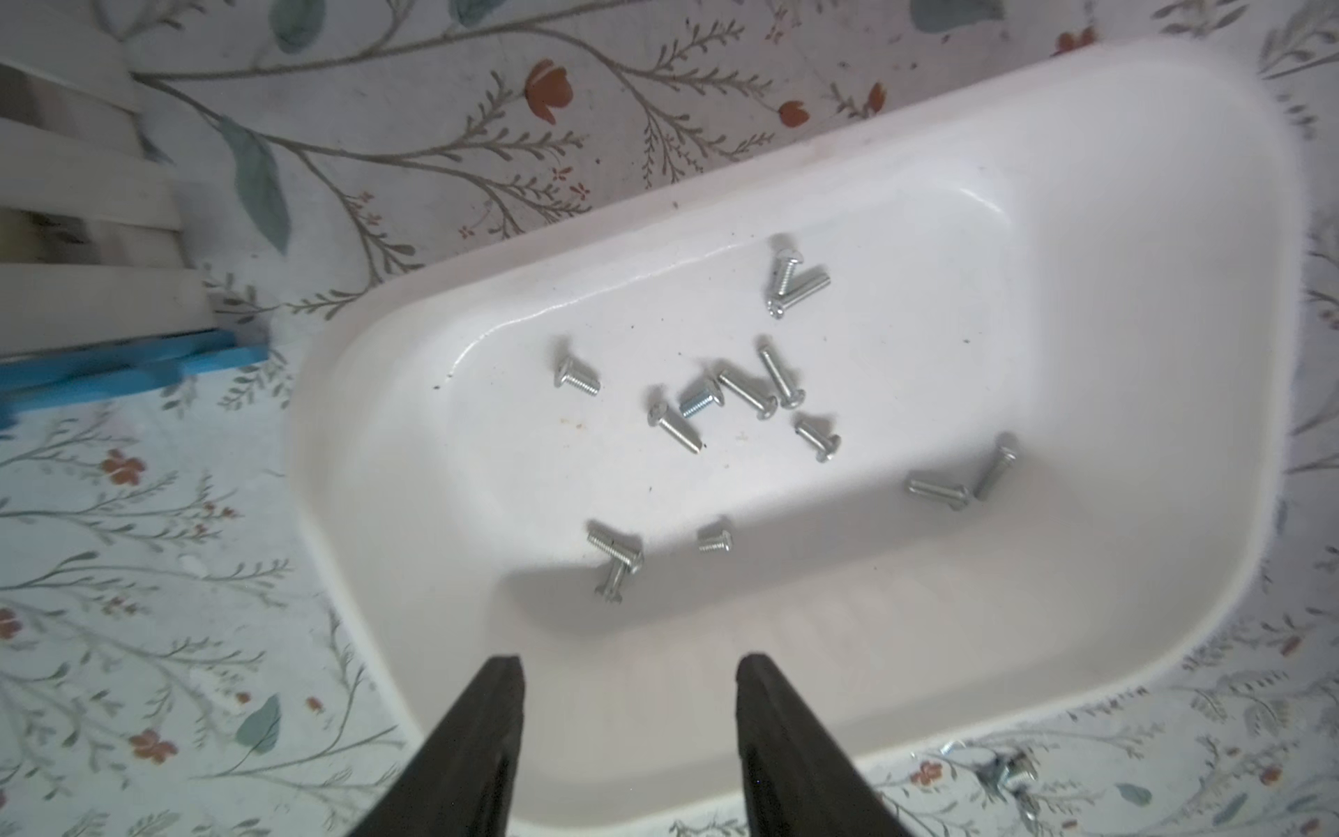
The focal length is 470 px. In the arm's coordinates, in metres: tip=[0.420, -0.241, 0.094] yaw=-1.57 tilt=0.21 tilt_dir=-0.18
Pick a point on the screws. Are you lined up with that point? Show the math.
Screws: pixel (747, 395)
Spot straight below the gripper: (632, 490)
Gap right in the picture ≈ 0.042 m
Gap up in the picture ≈ 0.035 m
Picture right, in the arm's axes = (cos(yaw), sin(yaw)) = (cos(-1.57), sin(-1.57)) = (0.001, -1.000)
Picture up, in the arm's axes = (-sin(yaw), cos(yaw)) = (1.000, 0.001)
Move = gap right × picture right + gap up × picture up = 0.042 × (0.001, -1.000) + 0.035 × (1.000, 0.001) = (0.035, -0.042) m
Target = tip + move = (0.420, -0.241) + (0.035, -0.042) = (0.455, -0.283) m
Distance to move = √(0.035² + (-0.042)²) = 0.055 m
Lined up (within 0.02 m)? 0.055 ≥ 0.02, so no
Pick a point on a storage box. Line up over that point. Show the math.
Storage box: pixel (1086, 290)
Spot straight below the gripper: (632, 490)
Gap right in the picture ≈ 0.147 m
Gap up in the picture ≈ 0.069 m
Picture right, in the arm's axes = (cos(yaw), sin(yaw)) = (cos(-1.57), sin(-1.57)) = (0.001, -1.000)
Picture up, in the arm's axes = (-sin(yaw), cos(yaw)) = (1.000, 0.001)
Move = gap right × picture right + gap up × picture up = 0.147 × (0.001, -1.000) + 0.069 × (1.000, 0.001) = (0.069, -0.147) m
Target = tip + move = (0.420, -0.241) + (0.069, -0.147) = (0.489, -0.388) m
Distance to move = √(0.069² + (-0.147)²) = 0.162 m
Already lined up (within 0.02 m)? 0.162 ≥ 0.02, so no
